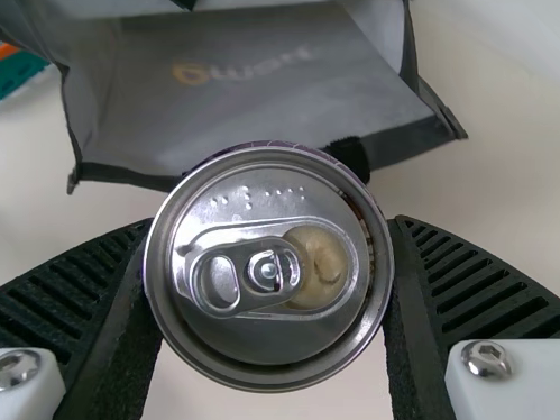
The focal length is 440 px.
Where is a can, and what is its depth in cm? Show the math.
Pixel: (268, 265)
Edge pixels: (213, 157), (324, 379)
Size in the image = sqrt((324 - 213)**2 + (379 - 157)**2) = 248 px
Real size ~ 5.4 cm
Depth = focal length * real size / size in the image = 440 * 5.4 / 248 = 9.6 cm
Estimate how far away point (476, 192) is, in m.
0.451
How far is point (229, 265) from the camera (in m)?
0.093
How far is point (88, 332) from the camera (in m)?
0.078
